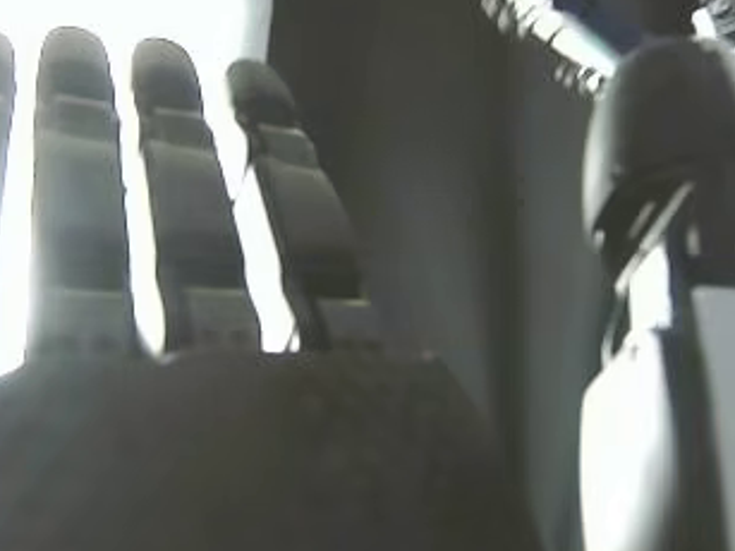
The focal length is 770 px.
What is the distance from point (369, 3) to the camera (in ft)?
2.442

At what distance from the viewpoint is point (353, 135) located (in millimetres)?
756

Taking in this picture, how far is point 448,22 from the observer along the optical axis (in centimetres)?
73.9

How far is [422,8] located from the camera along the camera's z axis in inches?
29.13

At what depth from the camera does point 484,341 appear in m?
0.769

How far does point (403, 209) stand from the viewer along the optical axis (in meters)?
0.759

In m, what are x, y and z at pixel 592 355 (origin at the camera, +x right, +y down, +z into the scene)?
(0.218, 0.077, 0.751)

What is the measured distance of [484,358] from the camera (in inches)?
30.37

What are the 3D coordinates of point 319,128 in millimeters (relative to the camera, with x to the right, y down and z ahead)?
(-48, -147, 761)

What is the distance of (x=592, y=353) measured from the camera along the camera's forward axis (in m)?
0.750

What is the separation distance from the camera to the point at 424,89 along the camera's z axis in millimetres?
746
